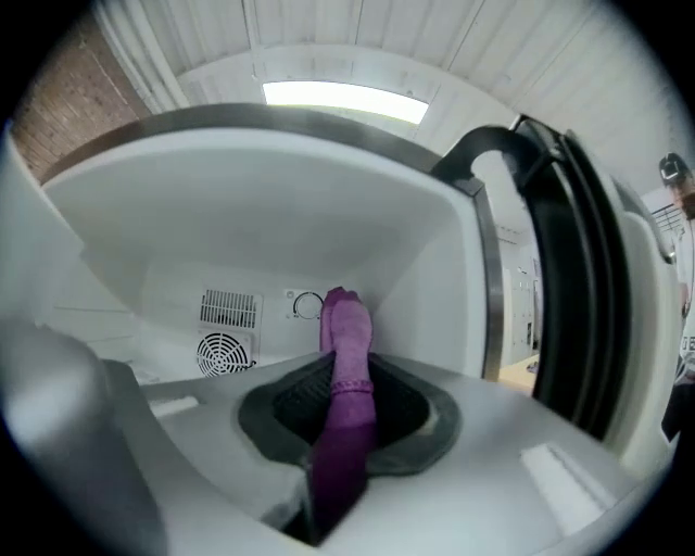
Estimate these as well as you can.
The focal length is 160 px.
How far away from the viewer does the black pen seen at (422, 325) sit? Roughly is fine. No black pen in this image
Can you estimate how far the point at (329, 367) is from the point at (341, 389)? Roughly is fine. Approximately 16 mm
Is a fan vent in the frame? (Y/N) Y
